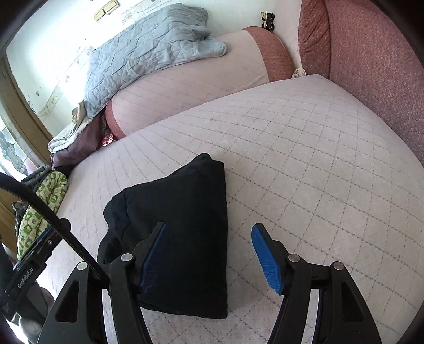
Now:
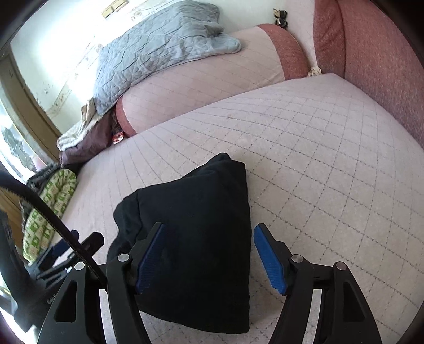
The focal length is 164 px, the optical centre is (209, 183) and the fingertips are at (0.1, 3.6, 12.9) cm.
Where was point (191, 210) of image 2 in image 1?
[171, 205]
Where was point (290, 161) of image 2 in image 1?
[267, 159]
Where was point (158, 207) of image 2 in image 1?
[144, 204]
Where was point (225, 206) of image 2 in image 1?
[202, 201]
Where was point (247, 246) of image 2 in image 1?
[223, 238]
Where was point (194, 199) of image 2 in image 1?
[174, 195]
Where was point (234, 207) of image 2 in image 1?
[213, 203]
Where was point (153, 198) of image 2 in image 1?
[140, 196]
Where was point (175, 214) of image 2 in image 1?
[158, 209]
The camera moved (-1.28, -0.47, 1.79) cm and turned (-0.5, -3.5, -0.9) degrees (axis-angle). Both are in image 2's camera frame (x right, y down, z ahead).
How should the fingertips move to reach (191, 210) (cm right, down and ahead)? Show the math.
In image 1: (171, 205)
Lens distortion: small
With the camera's turn undone = (171, 205) rotated by (0.5, 3.5, 0.9) degrees = (181, 203)
Shift in x = 181 - 191 = -10 px
Pixels from centre = 181 - 209 = -28 px
Depth = (focal length * move right - pixels from centre * move ahead) / shift = (164 * (-1.28) - (-28) * 1.79) / (-10) = (-209.92 - (-50.12)) / (-10) = -159.8 / (-10) = 16.0 cm
Right of the camera = (x - centre x) * depth / focal length = (191 - 209) * 16.0 / 164 = -1.8 cm
Down from the camera = (y - centre y) * depth / focal length = (210 - 183) * 16.0 / 164 = 2.6 cm
Offset = (right, down, depth) - fingertips = (-1.8, 2.6, 16.0) - (0.1, 3.6, 12.9) = (-1.9, -1.0, 3.1) cm
Is that point where the fingertips would close? no
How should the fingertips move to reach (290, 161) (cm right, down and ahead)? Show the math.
In image 1: (267, 159)
Lens distortion: too large to triangulate
Depth: about 21.4 cm
Right of the camera: about 11.7 cm
Down from the camera: about -3.2 cm
Offset = (right, down, depth) - fingertips = (11.7, -3.2, 21.4) - (0.1, 3.6, 12.9) = (11.6, -6.8, 8.5) cm
Is that point where the fingertips would close? no
